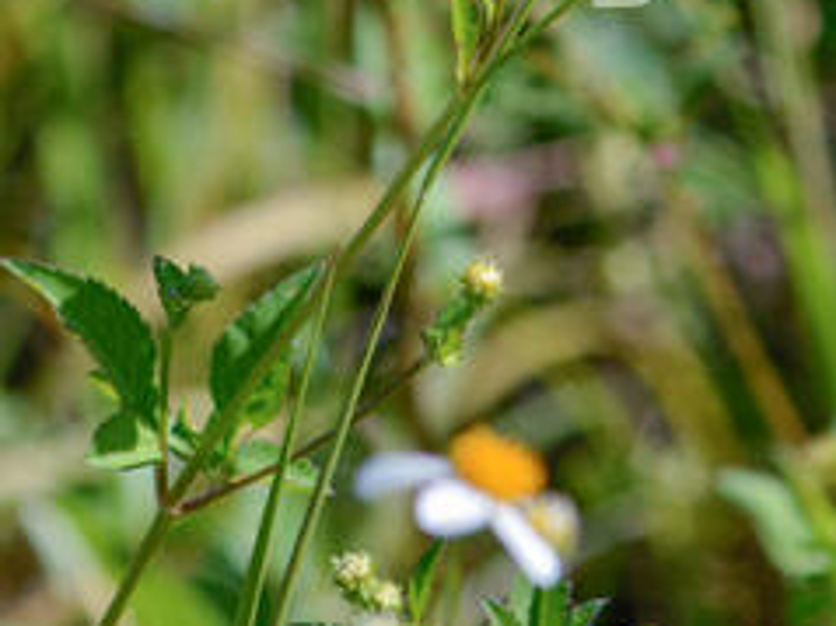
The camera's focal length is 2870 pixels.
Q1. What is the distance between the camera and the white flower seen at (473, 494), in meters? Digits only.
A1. 0.331

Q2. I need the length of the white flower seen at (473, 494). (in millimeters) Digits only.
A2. 25

